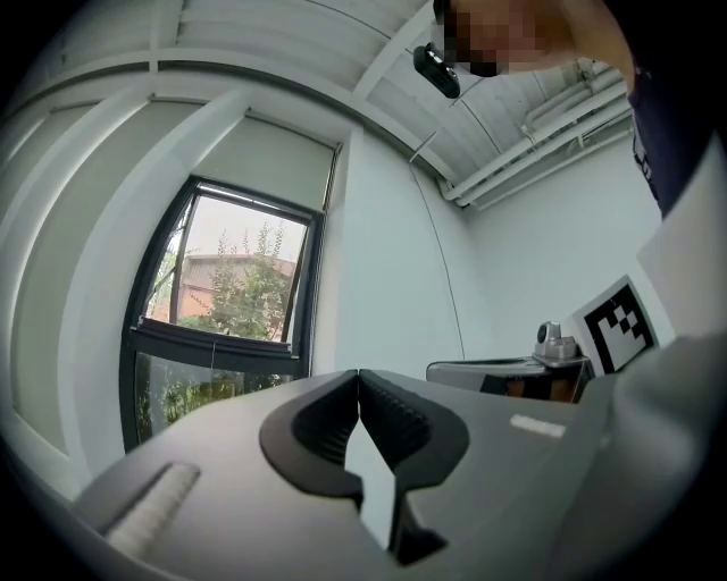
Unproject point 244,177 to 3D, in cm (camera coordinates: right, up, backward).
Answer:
(-57.1, 55.4, -67.0)

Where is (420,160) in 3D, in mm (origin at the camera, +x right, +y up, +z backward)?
(589, 1238, -1375)

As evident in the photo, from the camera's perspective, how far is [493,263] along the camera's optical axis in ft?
4.488

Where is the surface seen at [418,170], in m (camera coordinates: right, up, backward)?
(0.550, 1.106, -1.373)

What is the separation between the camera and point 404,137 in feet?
3.503

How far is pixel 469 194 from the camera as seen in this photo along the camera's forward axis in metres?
1.447

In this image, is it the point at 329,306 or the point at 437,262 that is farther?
the point at 437,262

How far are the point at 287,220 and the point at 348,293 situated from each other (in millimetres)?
651

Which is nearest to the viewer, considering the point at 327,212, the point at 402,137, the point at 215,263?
the point at 215,263

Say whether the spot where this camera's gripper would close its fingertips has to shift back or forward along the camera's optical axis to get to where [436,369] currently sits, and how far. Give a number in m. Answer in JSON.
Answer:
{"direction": "forward", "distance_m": 0.031}

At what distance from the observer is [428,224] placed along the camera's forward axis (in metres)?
1.086

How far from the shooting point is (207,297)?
618mm

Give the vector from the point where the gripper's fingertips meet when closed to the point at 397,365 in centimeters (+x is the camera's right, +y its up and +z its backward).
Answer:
(13.2, -23.9, -49.6)

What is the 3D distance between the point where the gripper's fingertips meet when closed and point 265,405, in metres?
0.070

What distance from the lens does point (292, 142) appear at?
881mm

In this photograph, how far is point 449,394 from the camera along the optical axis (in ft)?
0.217

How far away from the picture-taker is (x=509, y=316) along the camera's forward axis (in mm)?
1162

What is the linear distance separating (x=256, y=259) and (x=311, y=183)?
53.4 centimetres

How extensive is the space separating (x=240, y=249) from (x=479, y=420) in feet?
3.218

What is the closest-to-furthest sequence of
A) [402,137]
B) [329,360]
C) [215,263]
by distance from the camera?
1. [329,360]
2. [215,263]
3. [402,137]

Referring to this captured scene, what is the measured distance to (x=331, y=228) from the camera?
0.776 m

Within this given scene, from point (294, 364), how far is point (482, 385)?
0.709 metres

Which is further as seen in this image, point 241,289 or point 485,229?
point 485,229

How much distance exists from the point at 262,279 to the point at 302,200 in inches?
18.16

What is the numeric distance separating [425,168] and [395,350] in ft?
5.765

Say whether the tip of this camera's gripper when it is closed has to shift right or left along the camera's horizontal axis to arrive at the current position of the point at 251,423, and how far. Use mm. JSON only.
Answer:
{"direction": "left", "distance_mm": 46}
